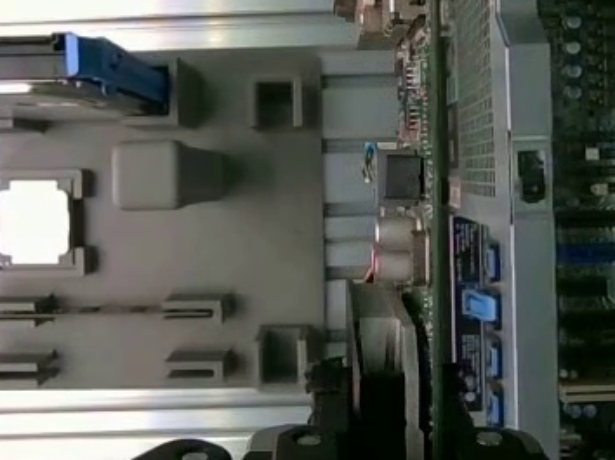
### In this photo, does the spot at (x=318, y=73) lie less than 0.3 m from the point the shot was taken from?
no

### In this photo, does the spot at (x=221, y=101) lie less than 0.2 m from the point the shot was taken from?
no

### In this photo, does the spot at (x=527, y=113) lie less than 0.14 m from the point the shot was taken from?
no

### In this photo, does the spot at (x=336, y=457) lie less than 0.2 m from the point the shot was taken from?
yes

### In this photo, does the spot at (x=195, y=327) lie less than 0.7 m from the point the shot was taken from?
yes

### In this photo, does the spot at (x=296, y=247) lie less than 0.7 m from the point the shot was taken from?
yes

